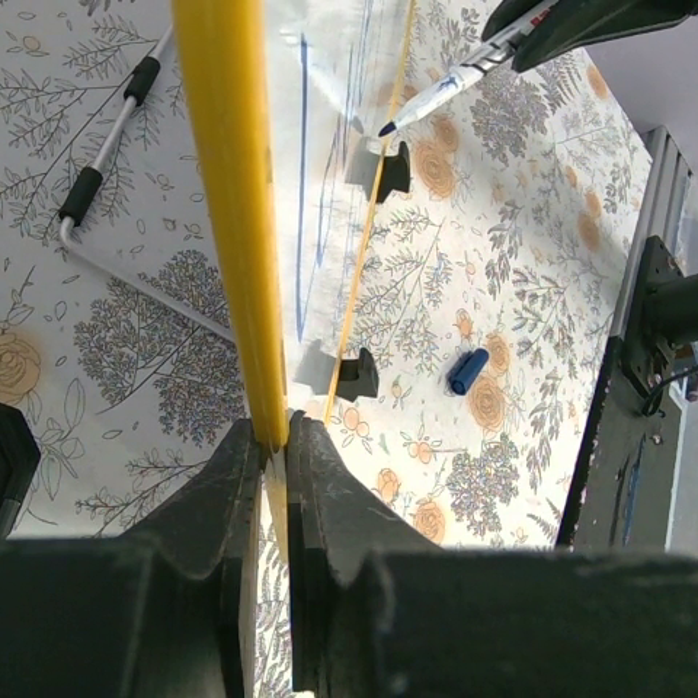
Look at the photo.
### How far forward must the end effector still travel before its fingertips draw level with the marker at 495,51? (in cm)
about 15.1 cm

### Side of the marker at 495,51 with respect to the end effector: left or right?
right

